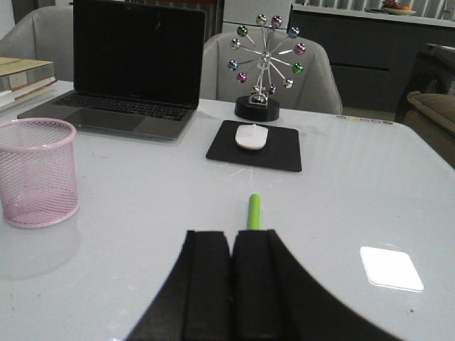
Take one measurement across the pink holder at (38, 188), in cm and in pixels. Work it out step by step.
Real size: about 12.9 cm
Opposite edges: (36, 119), (40, 226)
Size in the image = sqrt((40 - 36)^2 + (226 - 119)^2) = 107 px
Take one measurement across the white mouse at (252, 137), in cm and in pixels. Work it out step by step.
Real size: about 5.8 cm
Opposite edges: (235, 137), (266, 137)
Size in the image = 266 - 235 = 31 px
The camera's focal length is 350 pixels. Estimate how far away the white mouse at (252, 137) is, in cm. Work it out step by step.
Depth = focal length * real size / size in the image = 350 * 5.8 / 31 = 65.5 cm
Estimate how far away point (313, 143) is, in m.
0.697
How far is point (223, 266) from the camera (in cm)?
9.7
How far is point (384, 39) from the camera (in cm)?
316.2
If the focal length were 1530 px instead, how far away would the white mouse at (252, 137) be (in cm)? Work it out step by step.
Depth = focal length * real size / size in the image = 1530 * 5.8 / 31 = 286.3 cm
